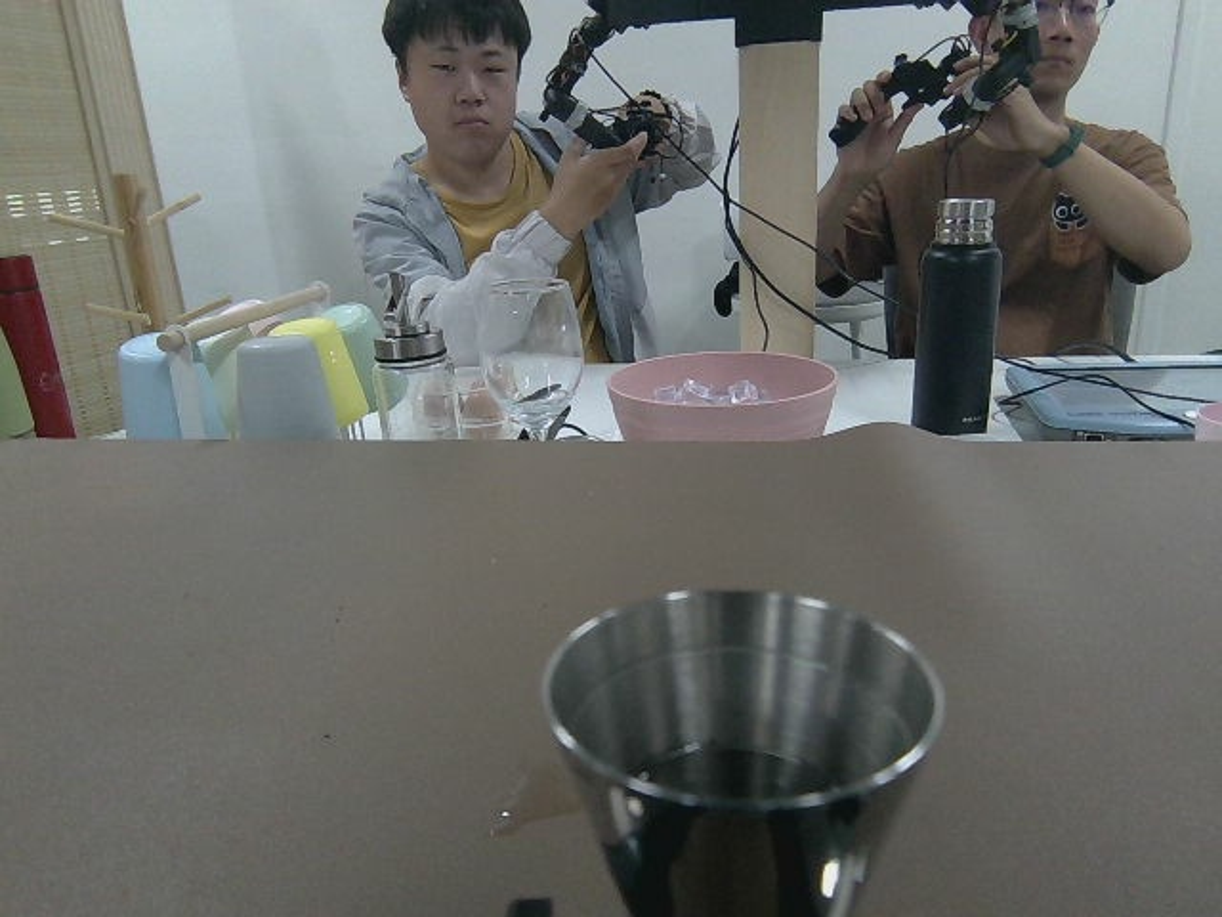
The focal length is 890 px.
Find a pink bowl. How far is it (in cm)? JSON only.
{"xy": [778, 421], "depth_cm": 67.7}
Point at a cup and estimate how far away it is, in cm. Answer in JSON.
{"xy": [745, 734], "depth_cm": 13.1}
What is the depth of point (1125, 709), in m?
0.285
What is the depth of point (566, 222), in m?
1.127
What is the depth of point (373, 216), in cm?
130.7
